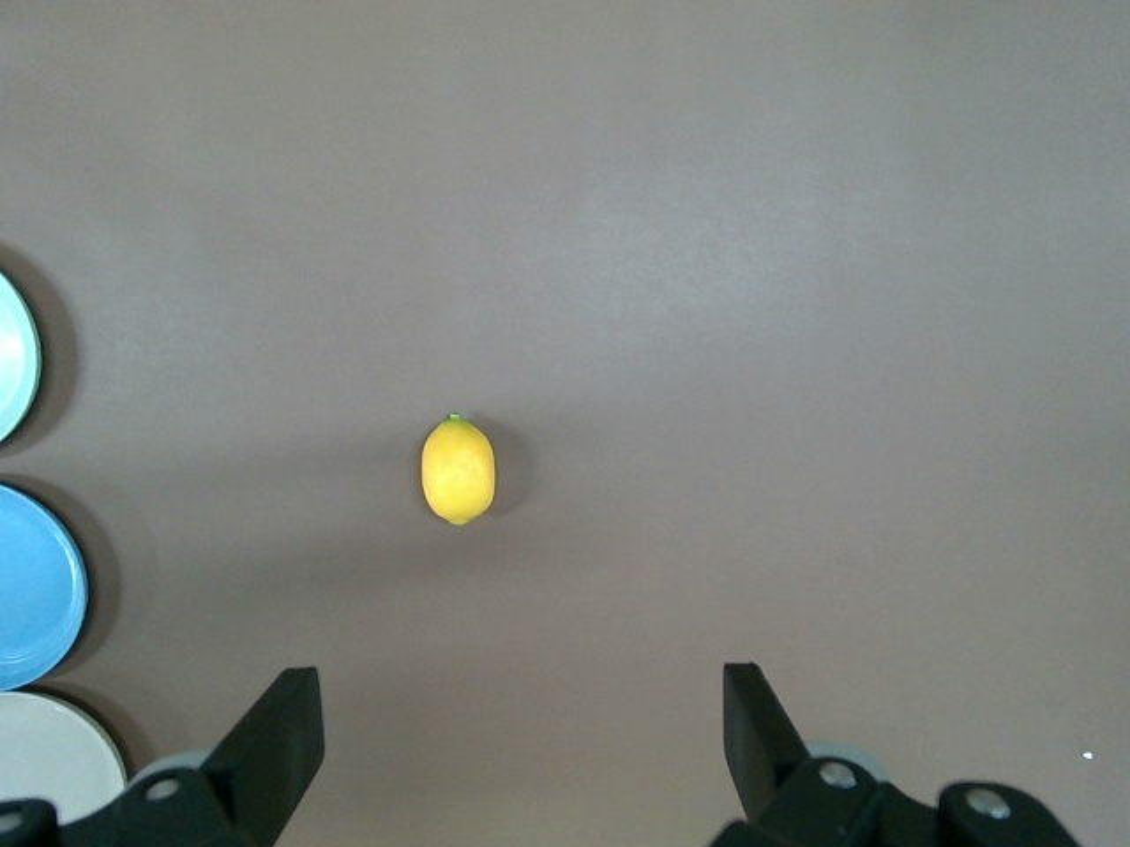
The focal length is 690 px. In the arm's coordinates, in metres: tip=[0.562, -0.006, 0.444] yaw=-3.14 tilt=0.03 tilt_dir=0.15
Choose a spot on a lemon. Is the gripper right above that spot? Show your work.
Lemon: at (456, 463)
Spot straight below the gripper: (565, 433)
Offset right in the image ≈ -0.086 m
Offset up in the image ≈ -0.015 m
Image right, in the arm's axes = (cos(yaw), sin(yaw)) = (cos(-3.14), sin(-3.14)) = (-1.000, -0.002)
Image up, in the arm's axes = (-sin(yaw), cos(yaw)) = (0.002, -1.000)
Move = offset right · image right + offset up · image up = -0.086 · (-1.000, -0.002) + (-0.015) · (0.002, -1.000) = (0.086, 0.015) m
Target = tip + move = (0.562, -0.006) + (0.086, 0.015) = (0.648, 0.009) m
Distance to move = √(0.086² + 0.015²) = 0.087 m
Lined up (within 0.02 m)? 0.087 ≥ 0.02, so no
